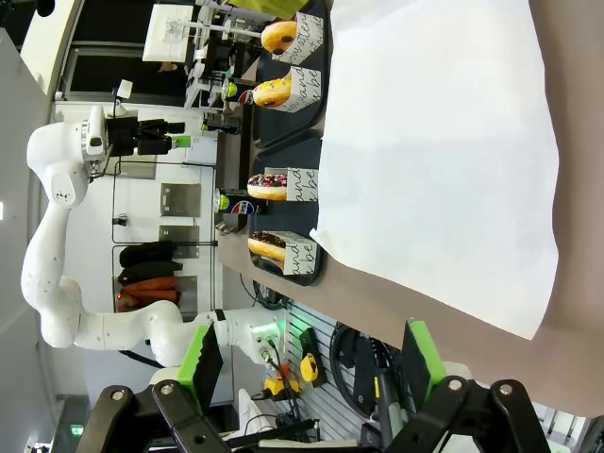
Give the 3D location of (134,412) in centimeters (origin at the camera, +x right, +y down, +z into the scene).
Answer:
(-5.5, 5.9, 9.2)

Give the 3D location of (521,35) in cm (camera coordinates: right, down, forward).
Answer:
(18.6, -16.8, 21.3)

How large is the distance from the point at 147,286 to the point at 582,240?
367.9 centimetres

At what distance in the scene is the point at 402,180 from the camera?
1.192 ft

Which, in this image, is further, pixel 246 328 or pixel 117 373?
pixel 117 373

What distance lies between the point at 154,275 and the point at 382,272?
3457 mm

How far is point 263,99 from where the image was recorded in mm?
544

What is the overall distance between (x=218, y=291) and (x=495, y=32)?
3.87 metres

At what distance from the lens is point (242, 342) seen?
102.2 centimetres

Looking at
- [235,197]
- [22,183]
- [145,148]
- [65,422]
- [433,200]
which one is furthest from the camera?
[65,422]

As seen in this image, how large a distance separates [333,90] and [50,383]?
4074mm

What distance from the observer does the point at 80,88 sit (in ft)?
9.62

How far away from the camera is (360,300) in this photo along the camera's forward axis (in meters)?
0.45

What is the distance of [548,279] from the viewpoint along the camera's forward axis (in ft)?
0.68

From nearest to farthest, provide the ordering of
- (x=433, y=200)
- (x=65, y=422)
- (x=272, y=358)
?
(x=433, y=200) → (x=272, y=358) → (x=65, y=422)

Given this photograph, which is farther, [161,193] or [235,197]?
[161,193]

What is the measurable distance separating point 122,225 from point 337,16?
3.48 meters

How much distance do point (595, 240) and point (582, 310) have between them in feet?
0.18

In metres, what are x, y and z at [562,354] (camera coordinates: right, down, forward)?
(0.209, 0.097, 0.206)

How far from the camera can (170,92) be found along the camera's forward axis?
11.111 feet

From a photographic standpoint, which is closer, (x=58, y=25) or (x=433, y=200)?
(x=433, y=200)

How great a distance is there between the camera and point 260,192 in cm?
57.0

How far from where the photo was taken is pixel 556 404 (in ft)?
0.66
